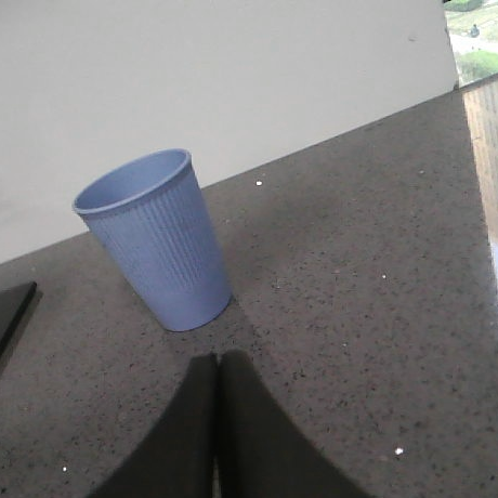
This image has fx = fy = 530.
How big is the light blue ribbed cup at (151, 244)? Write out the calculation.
True size ≈ 12.4 cm
Edge pixels: (126, 164), (178, 330)
Size in the image = √((178 - 126)² + (330 - 164)²) = 174 px
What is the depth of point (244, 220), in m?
0.48
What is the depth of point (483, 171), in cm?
39.9
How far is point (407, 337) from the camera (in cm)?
28.2
